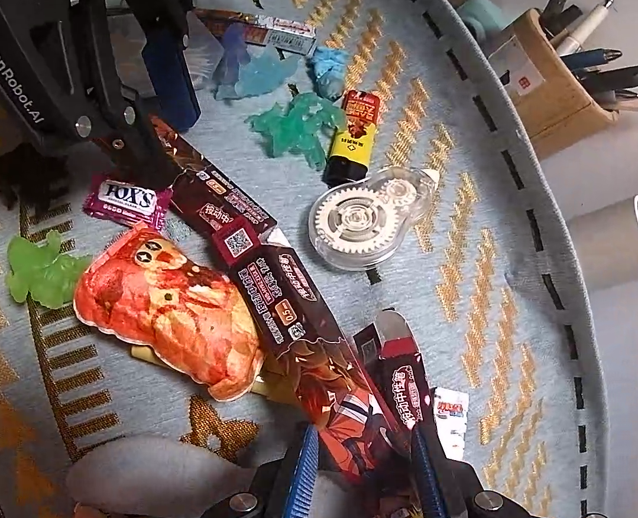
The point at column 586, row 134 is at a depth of 18.0 centimeters.
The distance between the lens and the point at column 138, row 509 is 10.4 centimeters.
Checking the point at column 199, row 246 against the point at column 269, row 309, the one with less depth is the point at column 269, row 309.
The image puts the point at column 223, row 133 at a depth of 19.7 centimeters.
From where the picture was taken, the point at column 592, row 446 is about 18.5 centimeters away.
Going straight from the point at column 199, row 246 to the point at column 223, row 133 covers 7.1 centimeters.
